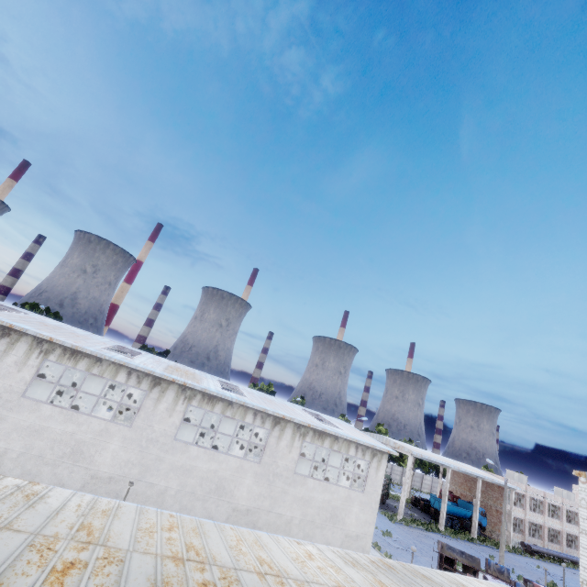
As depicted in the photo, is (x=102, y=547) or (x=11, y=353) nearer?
(x=102, y=547)

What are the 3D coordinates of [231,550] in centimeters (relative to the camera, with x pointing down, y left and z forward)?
(634, 153, 723)

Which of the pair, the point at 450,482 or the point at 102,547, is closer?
the point at 102,547

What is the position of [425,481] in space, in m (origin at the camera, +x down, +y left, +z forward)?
(44.59, -31.14, 69.44)

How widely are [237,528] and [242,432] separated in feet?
87.3

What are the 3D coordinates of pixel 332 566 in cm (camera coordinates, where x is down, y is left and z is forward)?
(768, -110, 826)

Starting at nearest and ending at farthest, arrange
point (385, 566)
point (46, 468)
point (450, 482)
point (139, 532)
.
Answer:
point (139, 532) < point (385, 566) < point (46, 468) < point (450, 482)

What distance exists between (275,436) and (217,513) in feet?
17.1

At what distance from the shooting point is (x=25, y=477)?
14555 millimetres

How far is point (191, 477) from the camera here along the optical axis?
1708 cm

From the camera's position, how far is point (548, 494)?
49.1 metres

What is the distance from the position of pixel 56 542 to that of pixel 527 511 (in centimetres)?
6559

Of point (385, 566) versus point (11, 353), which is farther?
point (11, 353)

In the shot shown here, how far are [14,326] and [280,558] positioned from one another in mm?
17018

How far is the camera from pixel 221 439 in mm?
32750

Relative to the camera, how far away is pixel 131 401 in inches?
1201

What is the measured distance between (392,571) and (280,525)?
36.6ft

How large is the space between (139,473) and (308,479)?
10293 mm

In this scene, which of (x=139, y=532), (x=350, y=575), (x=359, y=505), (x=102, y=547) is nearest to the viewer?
(x=102, y=547)

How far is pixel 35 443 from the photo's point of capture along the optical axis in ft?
49.1

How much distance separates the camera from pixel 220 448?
107 feet

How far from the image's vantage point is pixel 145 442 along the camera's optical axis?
54.6ft

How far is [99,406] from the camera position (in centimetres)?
4219
